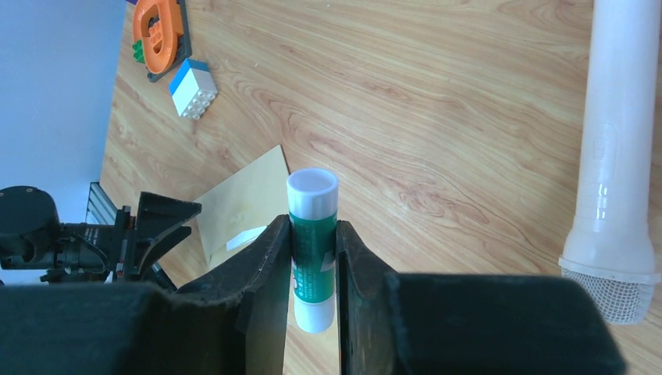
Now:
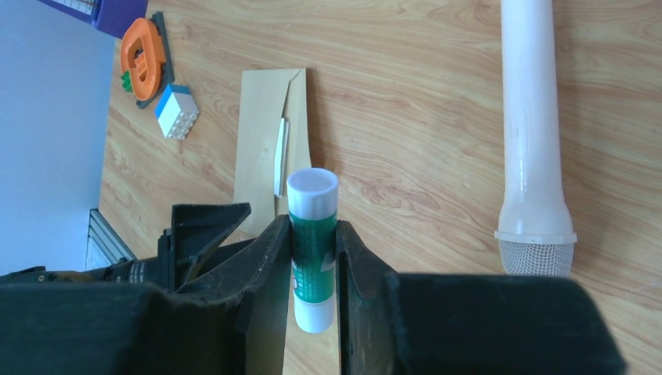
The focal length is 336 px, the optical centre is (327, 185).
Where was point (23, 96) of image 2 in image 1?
[24, 58]
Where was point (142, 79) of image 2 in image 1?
[156, 50]
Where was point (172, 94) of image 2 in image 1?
[189, 71]
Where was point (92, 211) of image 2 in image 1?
[92, 184]
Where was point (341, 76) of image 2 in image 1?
[386, 68]
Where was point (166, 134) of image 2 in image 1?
[181, 113]
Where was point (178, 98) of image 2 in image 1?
[196, 75]
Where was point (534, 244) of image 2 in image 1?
[612, 281]
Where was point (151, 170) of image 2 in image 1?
[159, 148]
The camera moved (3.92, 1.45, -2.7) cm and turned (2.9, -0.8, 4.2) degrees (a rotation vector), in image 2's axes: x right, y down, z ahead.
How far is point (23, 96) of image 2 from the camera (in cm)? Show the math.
Same point in image 1: (24, 58)
Lens distortion: small
Corrected for the turn = (24, 58) rotated by (-2.9, 0.8, -4.2) degrees = (29, 100)
Parallax in x = 29 − 23 = 6 px, too small to triangulate
Estimated depth ≈ 65.7 cm
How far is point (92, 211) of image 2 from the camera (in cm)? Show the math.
Same point in image 1: (92, 184)
Lens distortion: small
Corrected for the turn = (92, 184) rotated by (-2.9, 0.8, -4.2) degrees = (100, 218)
Parallax in x = 100 − 92 = 8 px, too small to triangulate
Estimated depth ≈ 84.1 cm
